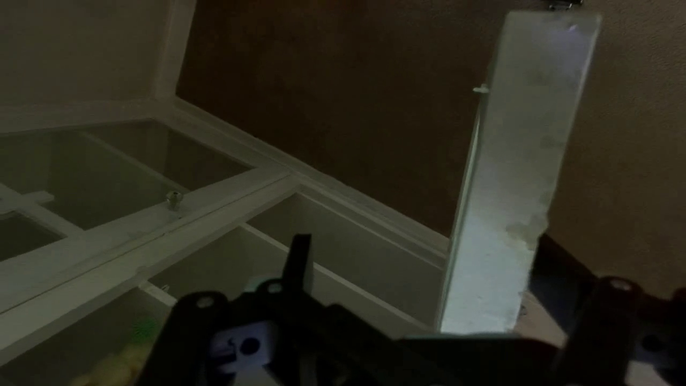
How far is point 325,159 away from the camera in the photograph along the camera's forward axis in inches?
47.21

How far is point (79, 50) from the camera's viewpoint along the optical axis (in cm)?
99.3

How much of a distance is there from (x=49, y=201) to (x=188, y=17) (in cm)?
81.6

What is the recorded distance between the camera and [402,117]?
1098mm

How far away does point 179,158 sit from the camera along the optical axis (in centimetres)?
101.3

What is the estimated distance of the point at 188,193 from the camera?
80.8cm

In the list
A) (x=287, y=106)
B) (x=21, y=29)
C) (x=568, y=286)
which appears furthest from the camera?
(x=287, y=106)

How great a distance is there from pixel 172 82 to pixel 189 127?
0.796ft

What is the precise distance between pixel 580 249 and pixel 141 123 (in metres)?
1.244

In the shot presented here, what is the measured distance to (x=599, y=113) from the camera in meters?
0.955

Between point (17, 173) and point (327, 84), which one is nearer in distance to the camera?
point (17, 173)

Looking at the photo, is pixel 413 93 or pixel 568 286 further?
pixel 413 93

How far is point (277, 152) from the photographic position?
1.222 metres

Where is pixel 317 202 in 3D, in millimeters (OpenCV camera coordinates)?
(-76, 20, 1097)

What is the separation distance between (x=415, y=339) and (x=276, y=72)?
1187mm

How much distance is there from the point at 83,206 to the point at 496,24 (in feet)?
3.220

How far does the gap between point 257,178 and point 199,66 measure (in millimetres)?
519

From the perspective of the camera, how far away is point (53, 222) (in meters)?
0.599

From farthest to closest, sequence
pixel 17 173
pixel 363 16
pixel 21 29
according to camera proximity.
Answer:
1. pixel 363 16
2. pixel 21 29
3. pixel 17 173

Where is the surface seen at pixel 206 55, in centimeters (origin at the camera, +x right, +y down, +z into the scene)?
(-44.2, -44.7, 125.8)

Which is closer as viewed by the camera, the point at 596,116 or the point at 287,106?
the point at 596,116

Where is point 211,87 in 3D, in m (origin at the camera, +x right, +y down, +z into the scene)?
(-0.432, -0.349, 1.277)

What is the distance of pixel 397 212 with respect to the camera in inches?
45.94
